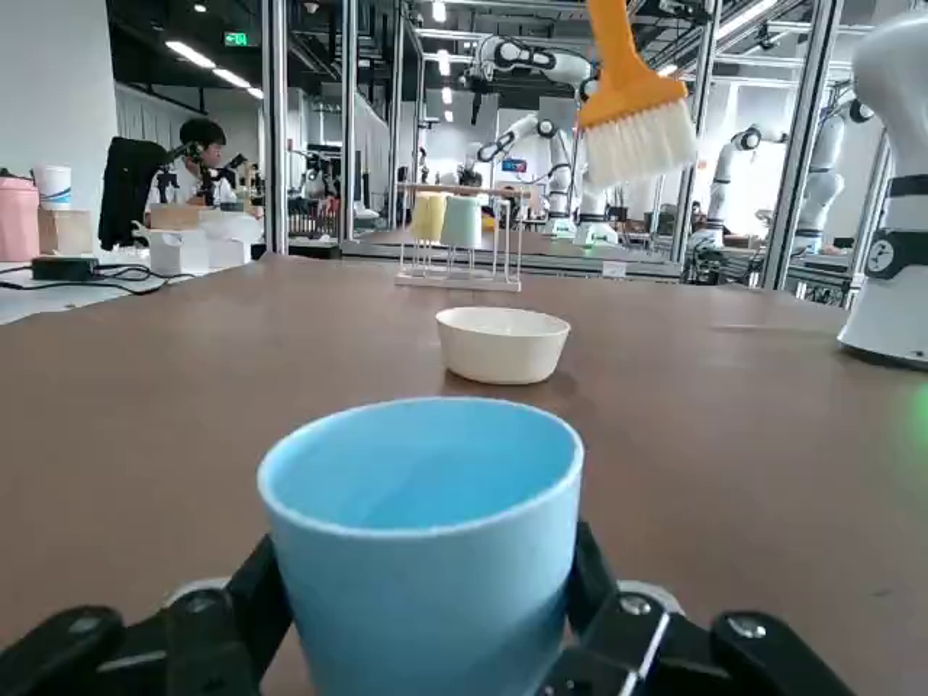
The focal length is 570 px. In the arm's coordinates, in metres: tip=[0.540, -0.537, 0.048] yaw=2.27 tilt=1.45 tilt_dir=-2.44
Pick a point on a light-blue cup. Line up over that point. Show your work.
Light-blue cup: at (424, 514)
Spot straight below the gripper: (430, 690)
Error right in the image ≈ -0.004 m
Error up in the image ≈ 0.006 m
Image right, in the arm's axes = (cos(yaw), sin(yaw)) = (cos(2.27), sin(2.27)) = (-0.644, 0.765)
Image up, in the arm's axes = (-sin(yaw), cos(yaw)) = (-0.765, -0.644)
Move = error right × image right + error up × image up = -0.004 × (-0.644, 0.765) + 0.006 × (-0.765, -0.644) = (-0.002, -0.007) m
New position = tip + move = (0.540, -0.537) + (-0.002, -0.007) = (0.538, -0.544) m
Length of the move = √((-0.002)² + (-0.007)²) = 0.007 m
Lined up before moving (within 0.02 m)? 0.007 < 0.02, so yes
